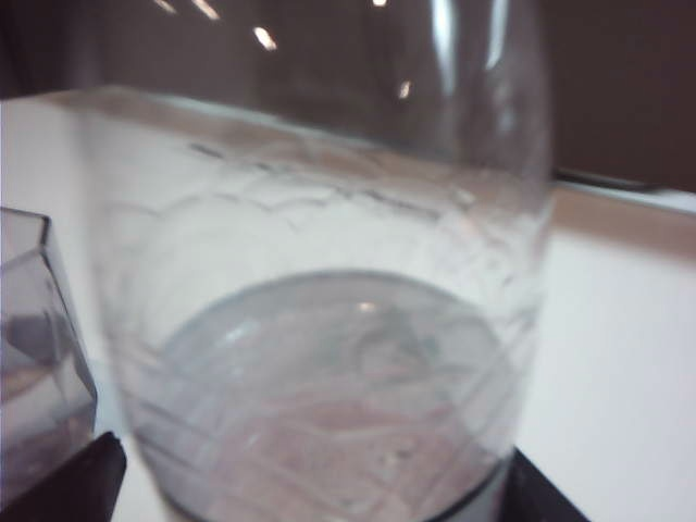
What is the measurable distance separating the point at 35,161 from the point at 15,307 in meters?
0.530

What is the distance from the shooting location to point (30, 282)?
0.175 meters

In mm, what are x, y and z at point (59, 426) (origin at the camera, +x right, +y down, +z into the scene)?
(-121, 68, 203)

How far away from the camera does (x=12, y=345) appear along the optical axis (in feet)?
0.565

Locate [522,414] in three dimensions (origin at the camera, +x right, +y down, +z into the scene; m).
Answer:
(0.083, 0.076, 0.244)

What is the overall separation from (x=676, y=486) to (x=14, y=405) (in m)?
0.265

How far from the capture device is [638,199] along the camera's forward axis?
471mm

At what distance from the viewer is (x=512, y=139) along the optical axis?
512mm

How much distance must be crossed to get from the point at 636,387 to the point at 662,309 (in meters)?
0.086

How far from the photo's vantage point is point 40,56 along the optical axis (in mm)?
2457

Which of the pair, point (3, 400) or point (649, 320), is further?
point (649, 320)

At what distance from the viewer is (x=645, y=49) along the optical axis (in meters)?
0.397

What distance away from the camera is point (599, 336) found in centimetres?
29.5

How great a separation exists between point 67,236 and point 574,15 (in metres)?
0.467

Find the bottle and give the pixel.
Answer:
[327, 327]

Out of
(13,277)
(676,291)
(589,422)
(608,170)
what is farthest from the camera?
(608,170)

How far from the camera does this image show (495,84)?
0.497 metres

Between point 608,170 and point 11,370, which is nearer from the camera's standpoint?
point 11,370
